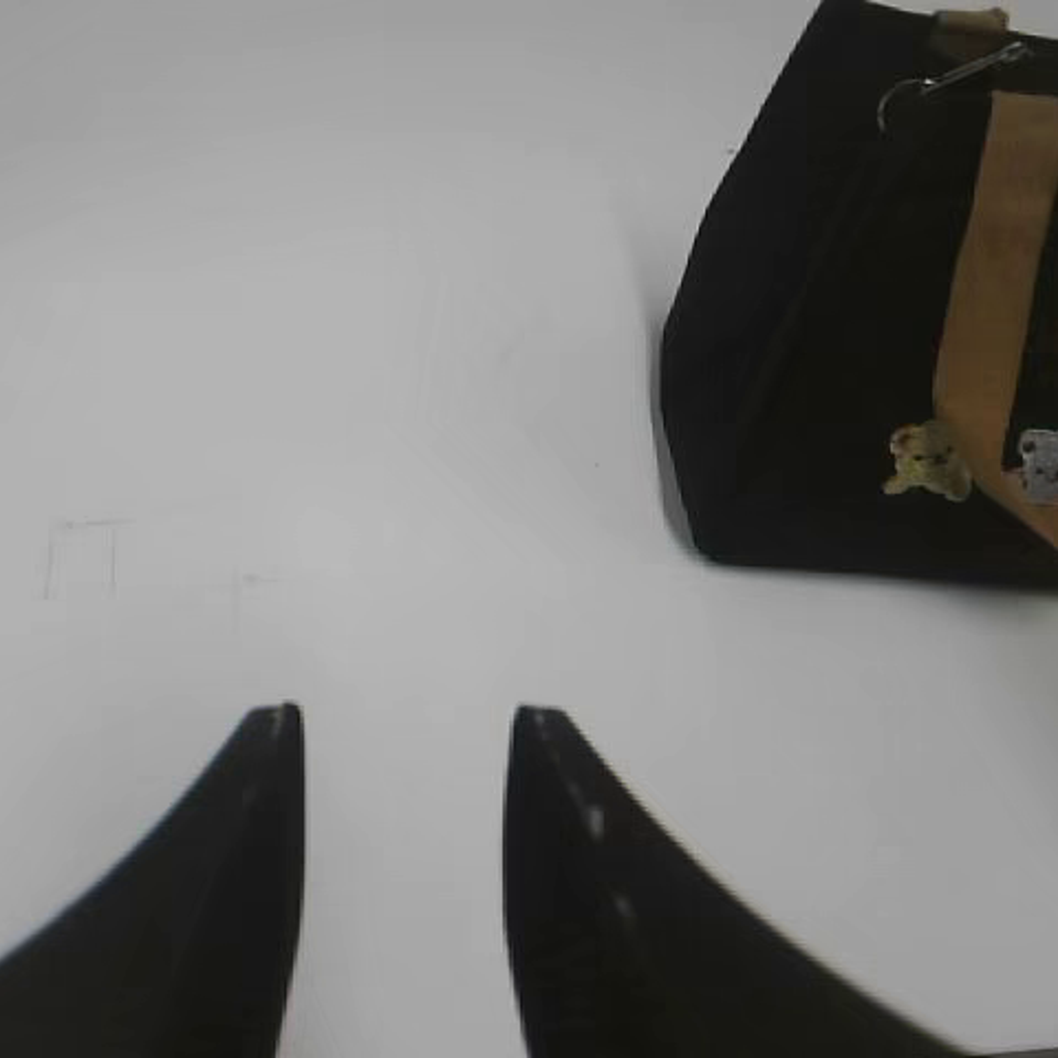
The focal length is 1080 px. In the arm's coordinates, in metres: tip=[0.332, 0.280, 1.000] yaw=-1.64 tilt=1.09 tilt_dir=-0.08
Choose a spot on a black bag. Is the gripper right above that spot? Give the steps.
Black bag: at (825, 331)
Where the gripper would land: below the picture
Error right in the picture ≈ 0.115 m
Error up in the picture ≈ 0.174 m
Picture right, in the arm's axes = (cos(yaw), sin(yaw)) = (cos(-1.64), sin(-1.64)) = (-0.069, -0.998)
Picture up, in the arm's axes = (-sin(yaw), cos(yaw)) = (0.998, -0.069)
Move = error right × picture right + error up × picture up = 0.115 × (-0.069, -0.998) + 0.174 × (0.998, -0.069) = (0.166, -0.127) m
Goal = tip + move = (0.332, 0.280) + (0.166, -0.127) = (0.498, 0.153) m
Distance to move = √(0.166² + (-0.127)²) = 0.209 m
Lined up (within 0.02 m)? 0.209 ≥ 0.02, so no
